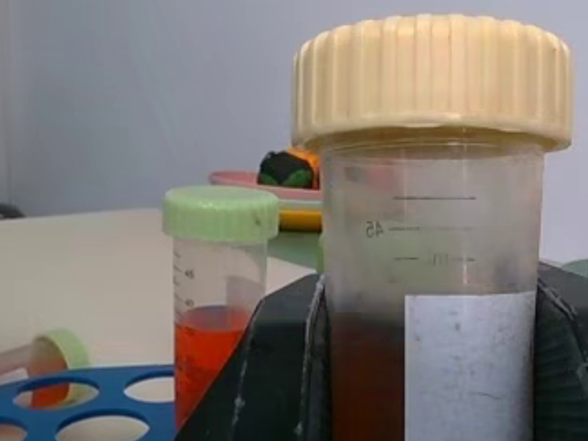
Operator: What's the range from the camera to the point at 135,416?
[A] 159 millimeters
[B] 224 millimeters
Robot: B
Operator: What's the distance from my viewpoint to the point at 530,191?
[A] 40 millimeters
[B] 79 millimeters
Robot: B
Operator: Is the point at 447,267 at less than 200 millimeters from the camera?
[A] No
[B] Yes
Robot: B
